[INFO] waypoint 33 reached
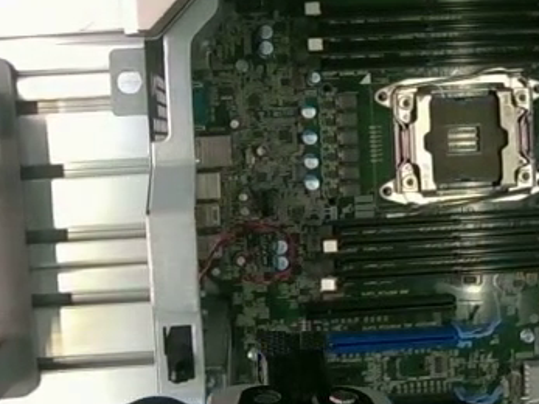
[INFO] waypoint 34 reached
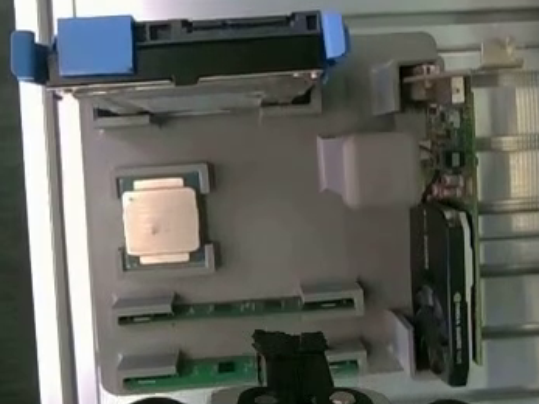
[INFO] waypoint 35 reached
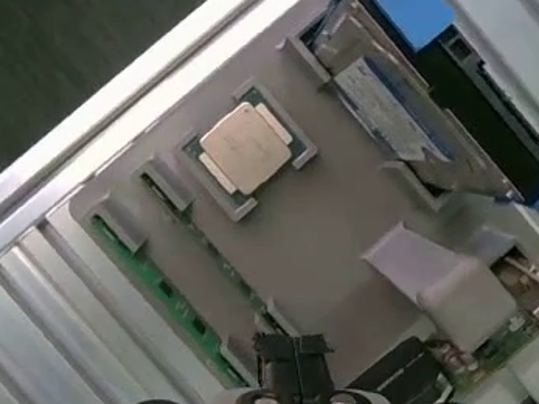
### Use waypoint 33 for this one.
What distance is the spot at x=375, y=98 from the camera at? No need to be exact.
Around 36 cm.

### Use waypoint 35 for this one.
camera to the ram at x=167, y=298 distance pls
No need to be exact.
Around 35 cm.

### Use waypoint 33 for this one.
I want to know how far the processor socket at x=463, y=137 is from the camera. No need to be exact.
Around 36 cm.

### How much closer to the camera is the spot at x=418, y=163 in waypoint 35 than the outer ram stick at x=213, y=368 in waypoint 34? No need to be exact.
5 cm.

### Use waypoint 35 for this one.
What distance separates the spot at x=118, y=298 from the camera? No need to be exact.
Around 38 cm.

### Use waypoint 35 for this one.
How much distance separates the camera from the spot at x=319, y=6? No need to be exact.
Around 36 cm.

